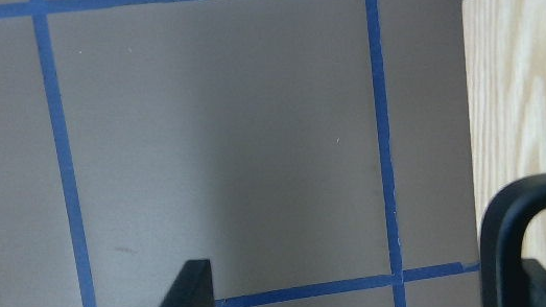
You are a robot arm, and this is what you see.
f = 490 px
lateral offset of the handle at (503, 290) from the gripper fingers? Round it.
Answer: Estimate: 0.04 metres to the right.
